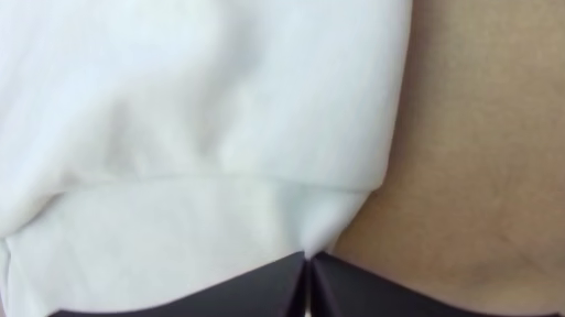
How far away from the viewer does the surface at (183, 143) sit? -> 11.9 cm
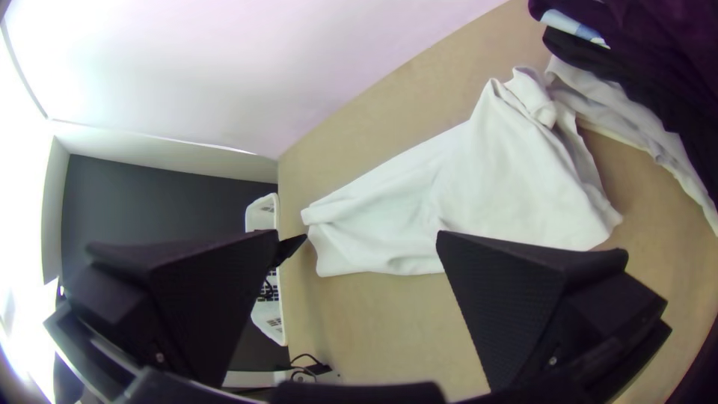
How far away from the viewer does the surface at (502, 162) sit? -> 29.0 cm
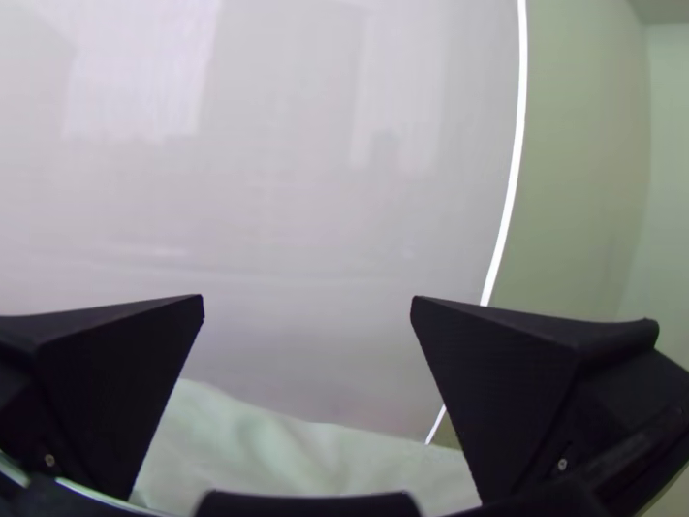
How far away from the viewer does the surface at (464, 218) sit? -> 52.0 cm
